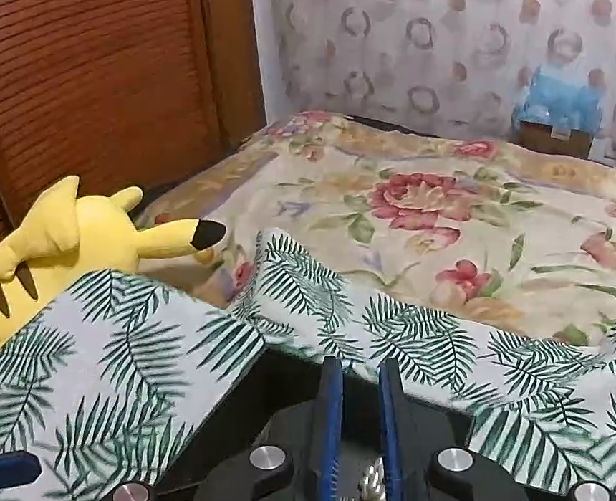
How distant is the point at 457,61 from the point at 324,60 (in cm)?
66.7

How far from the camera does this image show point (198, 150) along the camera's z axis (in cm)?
131.3

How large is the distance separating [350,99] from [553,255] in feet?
5.064

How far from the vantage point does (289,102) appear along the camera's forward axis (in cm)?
231.2

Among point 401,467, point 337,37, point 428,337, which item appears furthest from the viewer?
point 337,37

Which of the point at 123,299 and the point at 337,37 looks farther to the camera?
the point at 337,37

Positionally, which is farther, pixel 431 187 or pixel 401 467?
pixel 431 187

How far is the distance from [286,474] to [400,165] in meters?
1.185

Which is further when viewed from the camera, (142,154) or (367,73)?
(367,73)

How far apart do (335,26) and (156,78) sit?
1.151 m

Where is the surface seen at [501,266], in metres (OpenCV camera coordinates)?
(0.373, 0.031, 0.799)

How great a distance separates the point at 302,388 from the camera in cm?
25.5

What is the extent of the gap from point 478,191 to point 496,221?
0.143 metres

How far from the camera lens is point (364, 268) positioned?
84.0 cm

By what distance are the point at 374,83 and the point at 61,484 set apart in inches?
81.13

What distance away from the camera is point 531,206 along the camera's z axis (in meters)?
0.956

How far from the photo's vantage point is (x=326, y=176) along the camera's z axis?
1.191 metres

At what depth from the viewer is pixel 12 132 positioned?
77.8 centimetres

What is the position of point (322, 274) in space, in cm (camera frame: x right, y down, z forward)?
(2.5, 4.2, 76.6)

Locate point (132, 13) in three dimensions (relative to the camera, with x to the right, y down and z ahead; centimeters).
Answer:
(-46.9, -60.9, 96.2)

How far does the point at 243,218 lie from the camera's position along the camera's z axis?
0.989 metres

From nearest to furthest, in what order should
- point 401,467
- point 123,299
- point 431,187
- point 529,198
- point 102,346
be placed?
point 401,467, point 102,346, point 123,299, point 529,198, point 431,187

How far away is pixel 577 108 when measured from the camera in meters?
1.502
